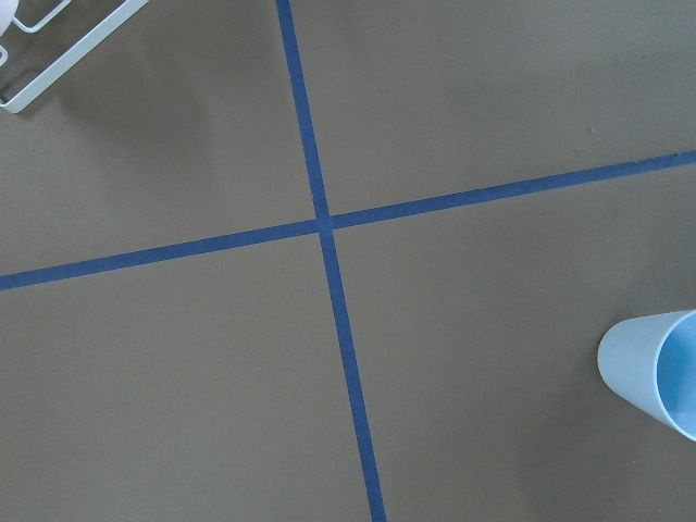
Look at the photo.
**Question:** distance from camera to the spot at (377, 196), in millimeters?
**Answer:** 365 millimeters

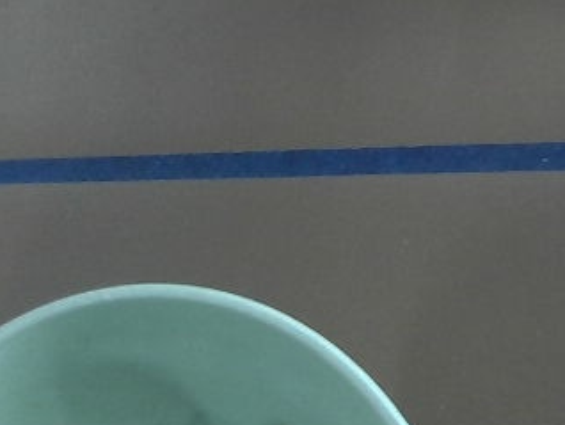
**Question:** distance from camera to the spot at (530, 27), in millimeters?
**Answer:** 280 millimeters

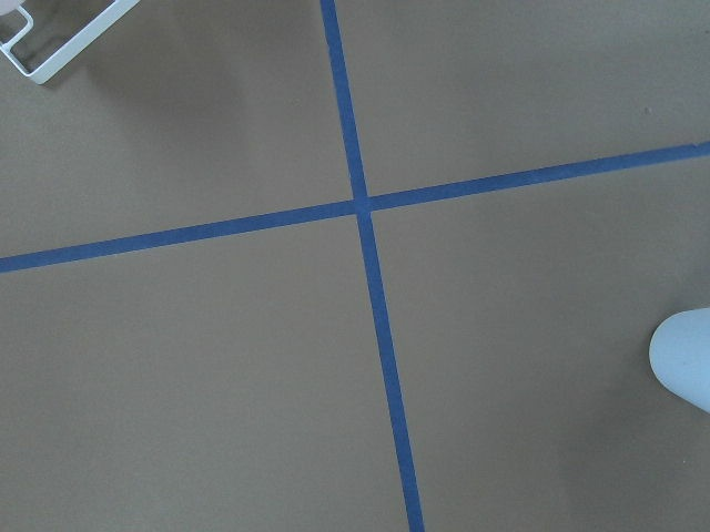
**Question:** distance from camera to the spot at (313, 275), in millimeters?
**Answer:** 349 millimeters

